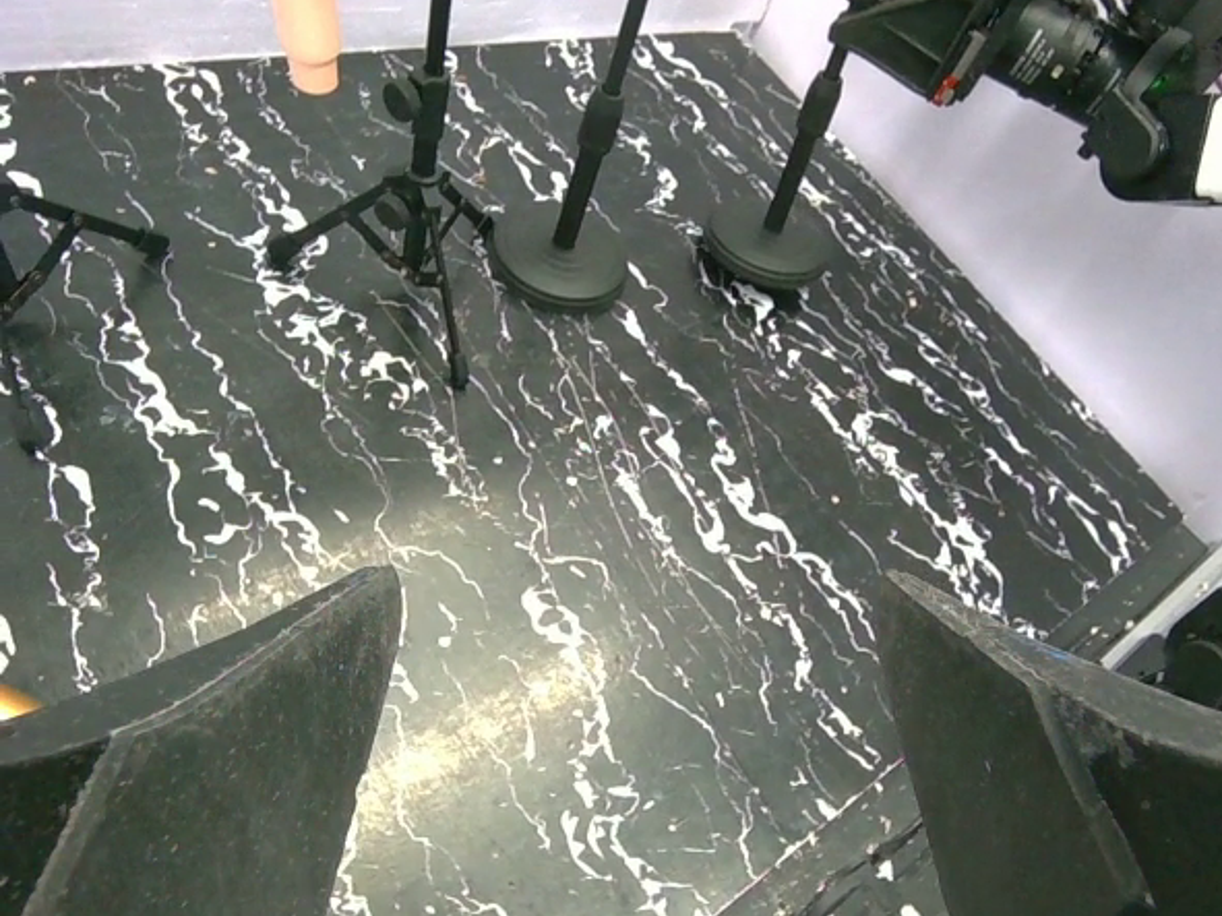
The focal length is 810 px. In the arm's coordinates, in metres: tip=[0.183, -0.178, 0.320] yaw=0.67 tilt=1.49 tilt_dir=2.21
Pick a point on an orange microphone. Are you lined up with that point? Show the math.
Orange microphone: pixel (315, 29)
Going straight down, the gripper lands at: (428, 871)
Offset right in the picture: about -0.139 m
Offset up in the picture: about 0.369 m
Picture right, in the arm's axes = (cos(yaw), sin(yaw)) = (cos(0.67), sin(0.67)) = (0.784, 0.621)
Picture up, in the arm's axes = (-sin(yaw), cos(yaw)) = (-0.621, 0.784)
Move = offset right * picture right + offset up * picture up = -0.139 * (0.784, 0.621) + 0.369 * (-0.621, 0.784) = (-0.338, 0.203) m
Goal = tip + move = (0.183, -0.178) + (-0.338, 0.203) = (-0.155, 0.025) m
Distance to move = sqrt((-0.338)^2 + 0.203^2) = 0.394 m
Lined up (within 0.02 m)? 0.394 >= 0.02, so no
